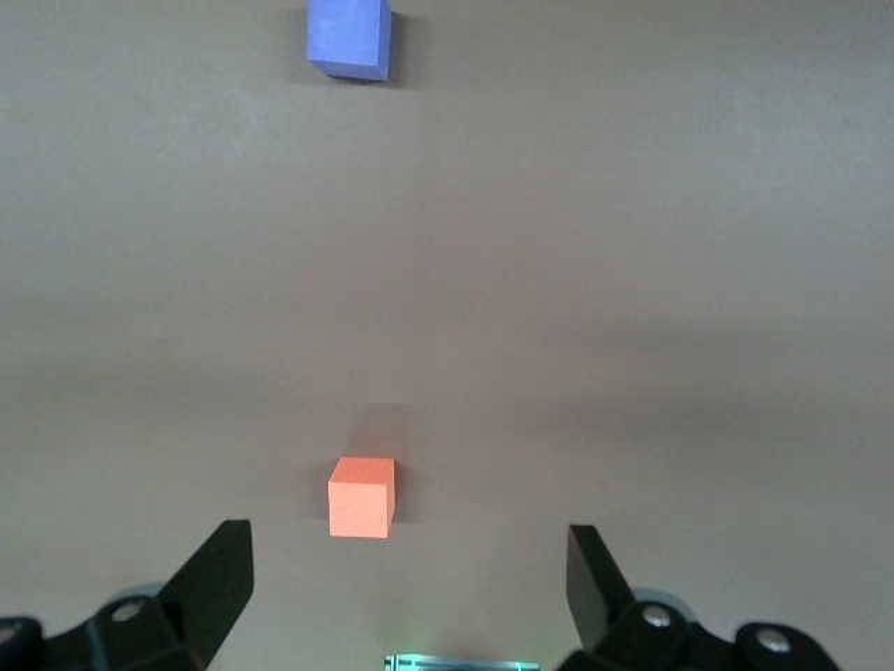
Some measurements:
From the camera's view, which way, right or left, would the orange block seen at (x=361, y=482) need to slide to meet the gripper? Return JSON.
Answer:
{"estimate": "right"}
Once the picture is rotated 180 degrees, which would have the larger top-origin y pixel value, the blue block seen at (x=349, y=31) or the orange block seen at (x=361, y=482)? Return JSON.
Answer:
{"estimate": "the blue block"}
